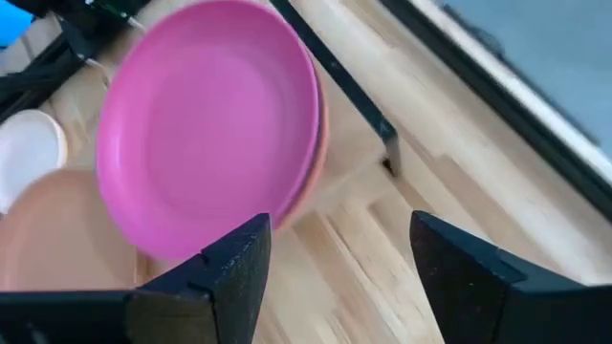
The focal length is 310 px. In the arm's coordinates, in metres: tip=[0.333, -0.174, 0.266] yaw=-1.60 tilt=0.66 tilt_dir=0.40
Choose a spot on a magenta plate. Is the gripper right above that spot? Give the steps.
Magenta plate: at (206, 125)
Where the gripper would land: (393, 238)
Offset right in the picture ≈ -0.129 m
Offset up in the picture ≈ 0.085 m
Picture right, in the arm's axes = (cos(yaw), sin(yaw)) = (cos(-1.60), sin(-1.60)) = (-0.029, -1.000)
Picture up, in the arm's axes = (-sin(yaw), cos(yaw)) = (1.000, -0.029)
Move = offset right × picture right + offset up × picture up = -0.129 × (-0.029, -1.000) + 0.085 × (1.000, -0.029) = (0.089, 0.127) m
Goal = tip + move = (0.333, -0.174) + (0.089, 0.127) = (0.422, -0.047) m
Distance to move = √(0.089² + 0.127²) = 0.155 m
Lined up (within 0.02 m)? 0.155 ≥ 0.02, so no
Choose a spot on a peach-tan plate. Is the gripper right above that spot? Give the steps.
Peach-tan plate: at (43, 234)
Where the gripper would land: (393, 238)
Offset right in the picture ≈ -0.343 m
Offset up in the picture ≈ 0.002 m
Picture right, in the arm's axes = (cos(yaw), sin(yaw)) = (cos(-1.60), sin(-1.60)) = (-0.029, -1.000)
Picture up, in the arm's axes = (-sin(yaw), cos(yaw)) = (1.000, -0.029)
Move = offset right × picture right + offset up × picture up = -0.343 × (-0.029, -1.000) + 0.002 × (1.000, -0.029) = (0.012, 0.343) m
Goal = tip + move = (0.333, -0.174) + (0.012, 0.343) = (0.345, 0.169) m
Distance to move = √(0.012² + 0.343²) = 0.343 m
Lined up (within 0.02 m)? 0.343 ≥ 0.02, so no
